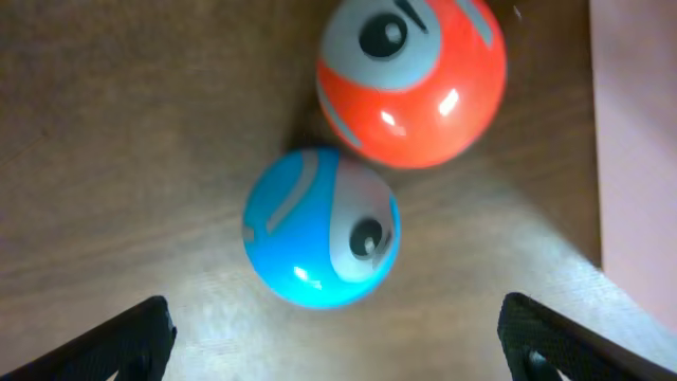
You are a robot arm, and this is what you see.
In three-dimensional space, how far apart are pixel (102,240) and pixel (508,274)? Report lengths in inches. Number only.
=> 8.3
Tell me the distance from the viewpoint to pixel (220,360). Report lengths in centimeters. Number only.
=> 20.5
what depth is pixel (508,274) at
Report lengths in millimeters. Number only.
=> 174
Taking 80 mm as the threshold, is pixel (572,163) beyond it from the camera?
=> yep
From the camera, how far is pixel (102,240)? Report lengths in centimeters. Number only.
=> 17.9
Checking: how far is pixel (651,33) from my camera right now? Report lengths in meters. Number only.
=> 0.131
